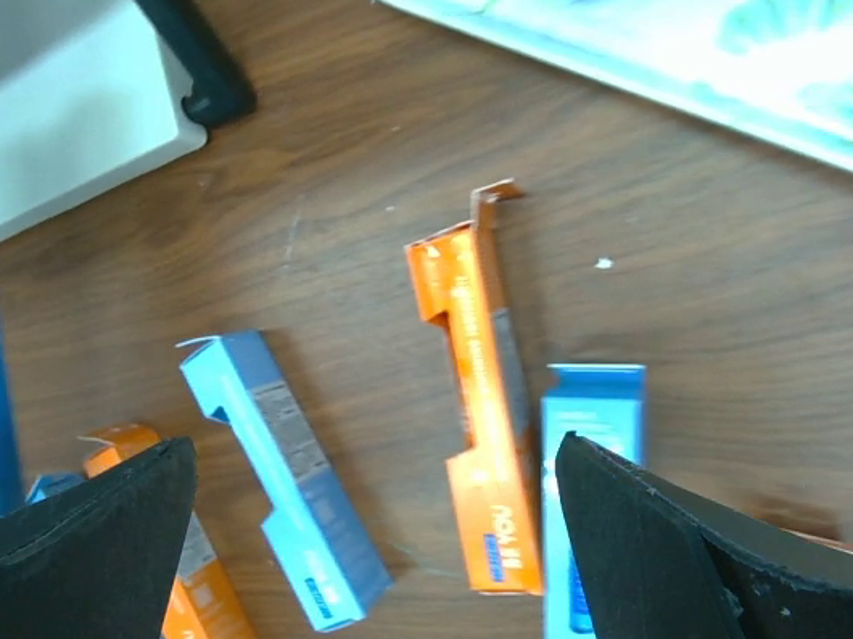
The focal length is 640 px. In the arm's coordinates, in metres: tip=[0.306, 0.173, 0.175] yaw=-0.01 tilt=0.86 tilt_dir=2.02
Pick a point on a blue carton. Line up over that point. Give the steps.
Blue carton: at (325, 552)
Where the gripper would land: (536, 373)
Gap right in the image ≈ -0.094 m
Gap up in the image ≈ -0.091 m
Image right, in the arm's axes = (cos(yaw), sin(yaw)) = (cos(-0.01), sin(-0.01)) = (1.000, -0.010)
Image up, in the arm's axes = (-sin(yaw), cos(yaw)) = (0.010, 1.000)
Move = gap right * image right + gap up * image up = -0.094 * (1.000, -0.010) + (-0.091) * (0.010, 1.000) = (-0.095, -0.090) m
New position = tip + move = (0.306, 0.173) + (-0.095, -0.090) = (0.211, 0.083) m
Distance to move = sqrt((-0.095)^2 + (-0.090)^2) = 0.131 m
Lined up already (within 0.02 m)? 0.131 >= 0.02, so no
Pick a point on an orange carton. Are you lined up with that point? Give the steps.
Orange carton: at (454, 271)
Where the gripper would land: (536, 373)
Gap right in the image ≈ -0.026 m
Gap up in the image ≈ 0.046 m
Image right, in the arm's axes = (cos(yaw), sin(yaw)) = (cos(-0.01), sin(-0.01)) = (1.000, -0.010)
Image up, in the arm's axes = (-sin(yaw), cos(yaw)) = (0.010, 1.000)
Move = gap right * image right + gap up * image up = -0.026 * (1.000, -0.010) + 0.046 * (0.010, 1.000) = (-0.026, 0.046) m
New position = tip + move = (0.306, 0.173) + (-0.026, 0.046) = (0.280, 0.219) m
Distance to move = sqrt((-0.026)^2 + 0.046^2) = 0.053 m
Lined up (within 0.02 m)? 0.053 >= 0.02, so no
